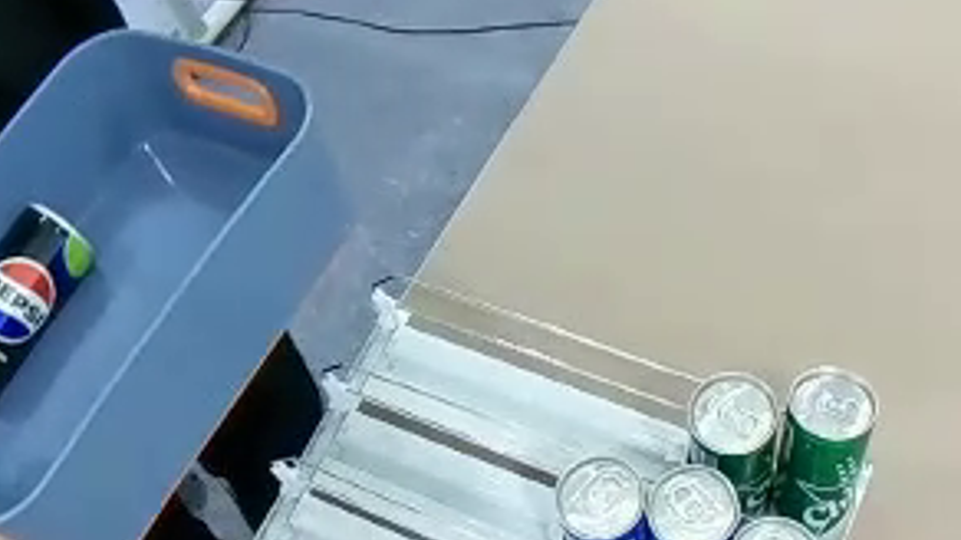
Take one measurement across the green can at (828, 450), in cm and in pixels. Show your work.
True size: about 5.1 cm
Edge pixels: (780, 441), (867, 458)
Size in pixels = sqrt((867 - 780)^2 + (458 - 441)^2) = 89 px
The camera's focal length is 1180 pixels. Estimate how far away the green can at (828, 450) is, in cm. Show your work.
Depth = focal length * true size / size in pixels = 1180 * 5.1 / 89 = 67.6 cm
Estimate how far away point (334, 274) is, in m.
2.03
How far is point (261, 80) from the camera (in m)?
0.66
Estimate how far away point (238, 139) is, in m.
0.72
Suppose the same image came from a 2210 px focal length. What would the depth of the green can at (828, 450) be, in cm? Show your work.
Depth = focal length * true size / size in pixels = 2210 * 5.1 / 89 = 126.6 cm
